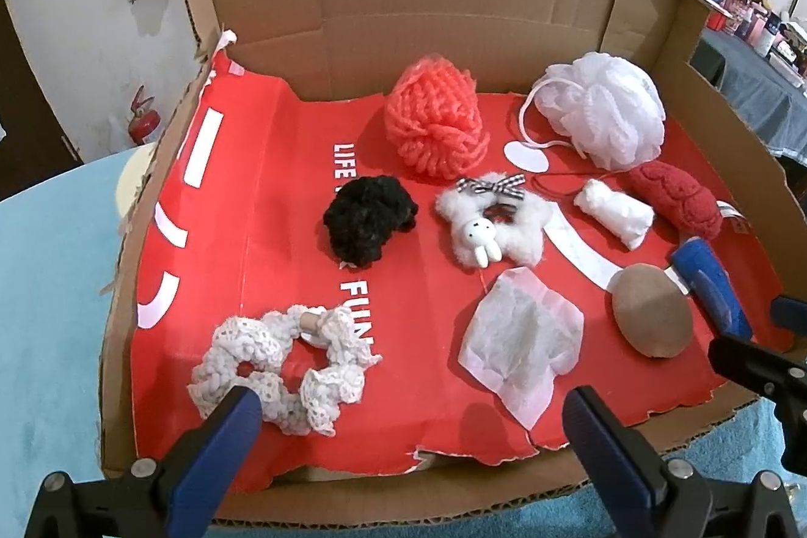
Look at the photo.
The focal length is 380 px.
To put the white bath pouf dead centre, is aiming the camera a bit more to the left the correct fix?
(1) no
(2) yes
(1)
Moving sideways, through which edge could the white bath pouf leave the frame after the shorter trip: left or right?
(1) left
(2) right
(2)
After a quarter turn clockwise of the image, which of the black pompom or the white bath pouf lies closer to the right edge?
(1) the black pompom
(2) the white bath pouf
(2)
